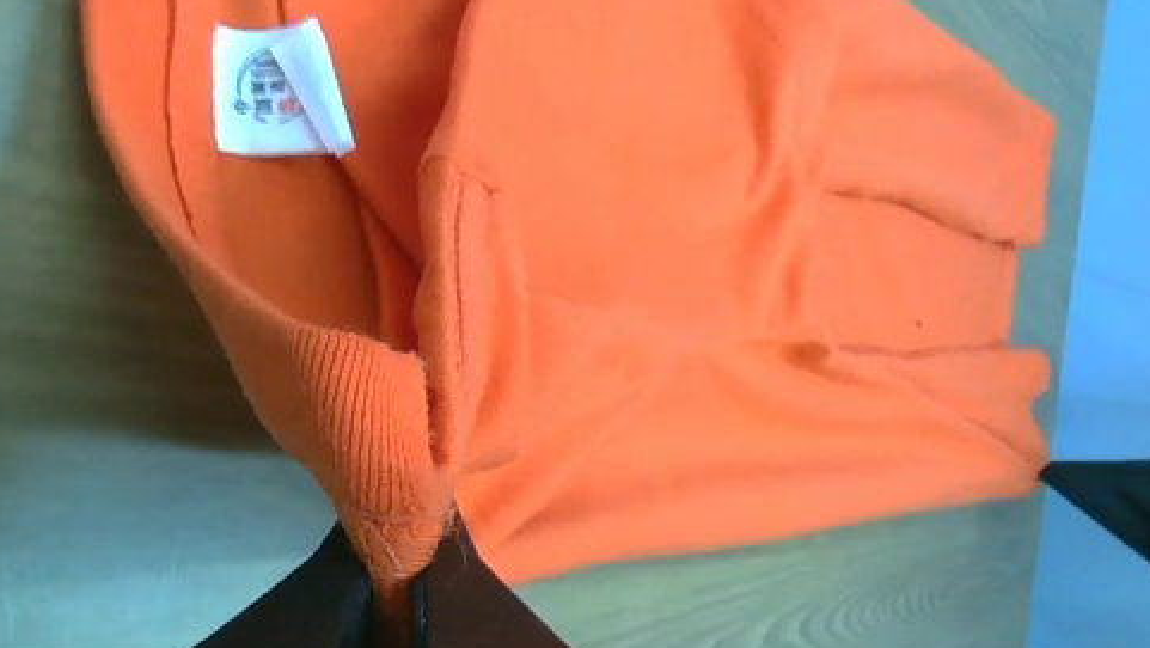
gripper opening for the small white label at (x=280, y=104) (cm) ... 2.5
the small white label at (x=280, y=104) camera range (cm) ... 18.5
